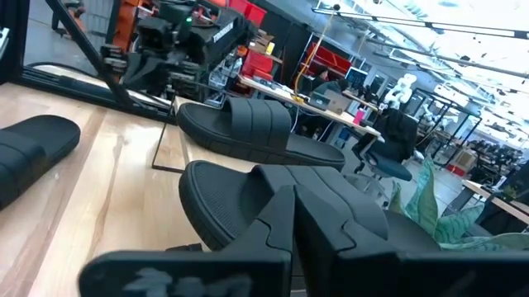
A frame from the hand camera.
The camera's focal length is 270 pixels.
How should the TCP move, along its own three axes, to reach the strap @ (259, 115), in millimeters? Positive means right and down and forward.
-18, 22, 231

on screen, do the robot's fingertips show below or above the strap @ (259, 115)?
below

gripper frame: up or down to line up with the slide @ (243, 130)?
down

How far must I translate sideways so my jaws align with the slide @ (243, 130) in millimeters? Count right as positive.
-38

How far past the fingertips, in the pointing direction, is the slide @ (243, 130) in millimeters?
216

